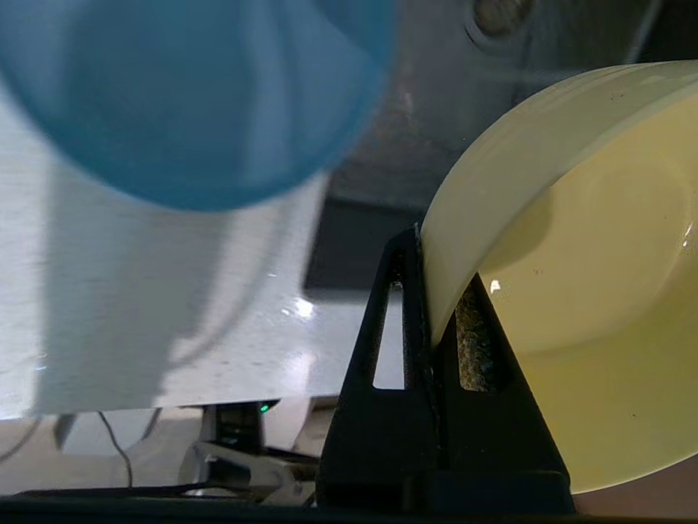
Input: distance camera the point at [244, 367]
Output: 16 in
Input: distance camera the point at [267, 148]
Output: 12 in
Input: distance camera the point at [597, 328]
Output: 7 in
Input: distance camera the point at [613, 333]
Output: 7 in
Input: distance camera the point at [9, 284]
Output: 12 in
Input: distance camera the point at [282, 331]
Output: 15 in
